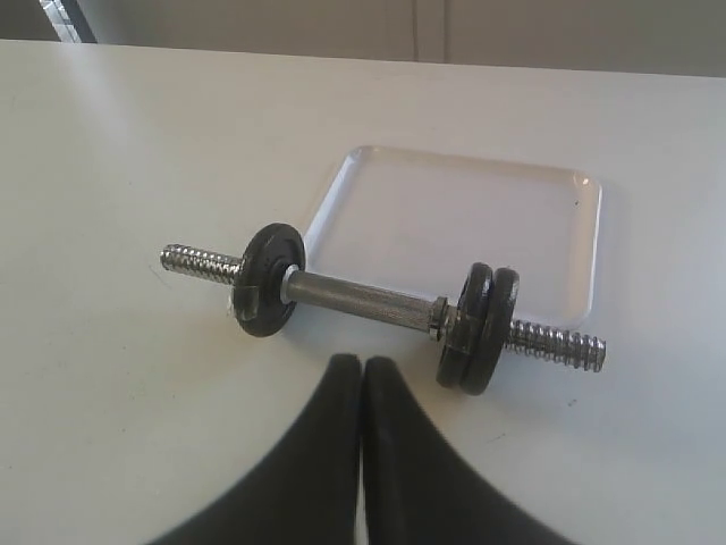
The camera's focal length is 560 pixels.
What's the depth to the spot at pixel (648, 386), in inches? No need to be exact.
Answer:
About 16 in from the camera.
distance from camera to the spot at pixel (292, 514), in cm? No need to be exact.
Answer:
Approximately 6 cm.
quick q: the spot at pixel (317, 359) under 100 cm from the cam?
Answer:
yes
